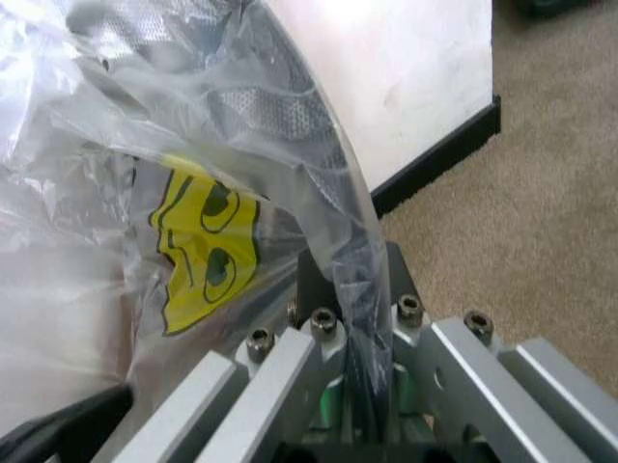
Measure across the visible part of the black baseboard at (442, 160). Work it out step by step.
True size ~ 4.7 cm
Edge pixels: (432, 147), (448, 168)
Apparent size = sqrt((448 - 432)**2 + (168 - 147)**2) = 26 px
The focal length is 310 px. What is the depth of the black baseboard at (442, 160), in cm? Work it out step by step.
Depth = focal length * true size / apparent size = 310 * 4.7 / 26 = 56.0 cm
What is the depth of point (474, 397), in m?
0.066
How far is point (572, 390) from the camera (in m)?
0.064
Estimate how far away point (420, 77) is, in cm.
47.2
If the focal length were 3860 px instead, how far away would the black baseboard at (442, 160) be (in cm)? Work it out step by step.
Depth = focal length * true size / apparent size = 3860 * 4.7 / 26 = 697.8 cm
